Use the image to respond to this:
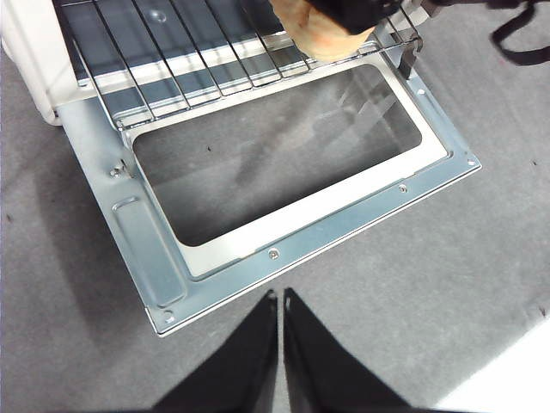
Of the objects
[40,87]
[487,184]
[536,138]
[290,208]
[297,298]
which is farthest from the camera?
[536,138]

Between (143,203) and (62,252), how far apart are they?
2.72 inches

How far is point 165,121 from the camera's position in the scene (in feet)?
0.925

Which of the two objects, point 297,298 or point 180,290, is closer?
point 297,298

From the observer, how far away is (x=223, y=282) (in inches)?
9.58

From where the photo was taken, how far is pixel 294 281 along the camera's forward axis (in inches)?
11.84

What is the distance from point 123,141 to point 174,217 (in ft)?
0.215

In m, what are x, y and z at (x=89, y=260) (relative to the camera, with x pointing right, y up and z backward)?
(-0.130, -0.036, -0.267)

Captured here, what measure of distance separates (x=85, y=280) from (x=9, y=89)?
0.527ft

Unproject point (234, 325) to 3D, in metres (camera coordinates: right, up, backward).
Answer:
(-0.034, -0.084, -0.277)

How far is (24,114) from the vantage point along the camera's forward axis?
29.1 cm

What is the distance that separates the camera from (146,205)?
250mm

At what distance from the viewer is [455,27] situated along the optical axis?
469 millimetres

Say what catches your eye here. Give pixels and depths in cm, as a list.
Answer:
- counter [481,275]: 34.9 cm

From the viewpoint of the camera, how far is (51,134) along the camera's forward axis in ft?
0.956

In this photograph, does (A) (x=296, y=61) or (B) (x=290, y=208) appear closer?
(B) (x=290, y=208)

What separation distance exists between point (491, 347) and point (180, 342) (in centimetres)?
25.1

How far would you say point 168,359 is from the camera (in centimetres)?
25.8
